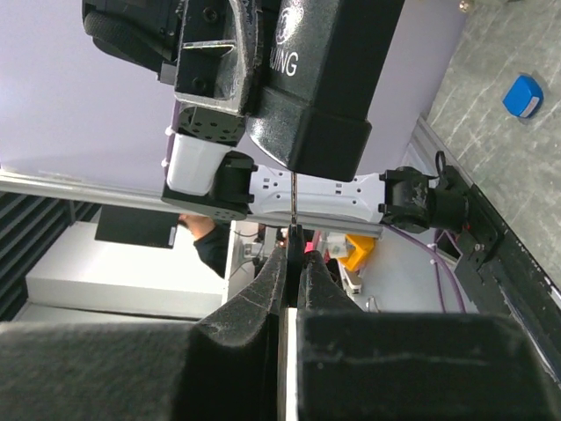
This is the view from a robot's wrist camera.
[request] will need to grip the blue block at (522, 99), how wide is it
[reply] Roughly 0.045 meters.
